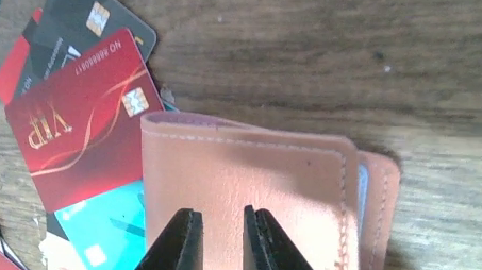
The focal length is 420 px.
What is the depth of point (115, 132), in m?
0.16
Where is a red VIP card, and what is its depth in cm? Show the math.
Location: (75, 123)
Edge pixels: (65, 66), (116, 187)
Apparent span = sqrt((116 - 65)^2 + (187 - 66)^2) = 131 px
Physical span: about 5.4 cm
Distance = focal length * physical span / apparent span = 420 * 5.4 / 131 = 17.3 cm
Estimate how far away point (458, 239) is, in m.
0.11
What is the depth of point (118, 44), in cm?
15.6
